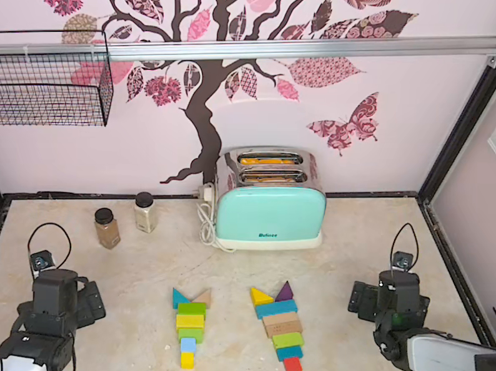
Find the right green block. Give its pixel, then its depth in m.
(279, 340), 0.960 m
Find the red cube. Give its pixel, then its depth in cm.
(293, 366), 92.7 cm
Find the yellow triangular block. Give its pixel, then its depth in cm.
(257, 297), 100.8 cm
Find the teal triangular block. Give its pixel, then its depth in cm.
(178, 298), 102.0 cm
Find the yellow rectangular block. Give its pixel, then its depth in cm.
(182, 322), 96.8 cm
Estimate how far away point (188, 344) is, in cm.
93.3
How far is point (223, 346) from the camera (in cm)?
96.1
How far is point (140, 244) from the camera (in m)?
1.14
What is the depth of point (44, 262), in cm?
74.9
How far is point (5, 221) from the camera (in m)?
1.20
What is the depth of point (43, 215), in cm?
122.1
